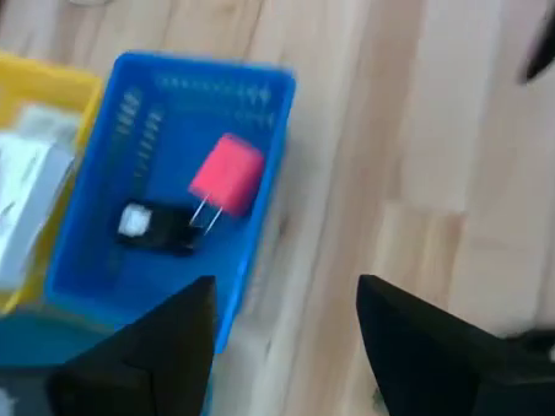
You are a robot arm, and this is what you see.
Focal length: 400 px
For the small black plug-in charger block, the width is 3 cm.
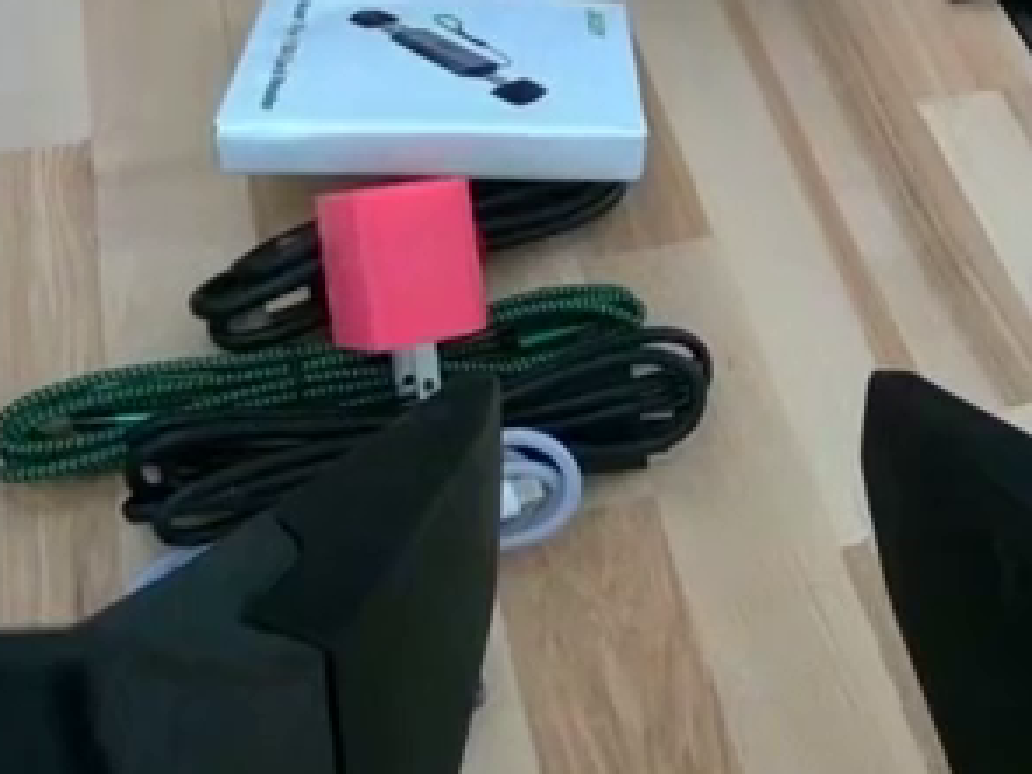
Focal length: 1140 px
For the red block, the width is 4 cm.
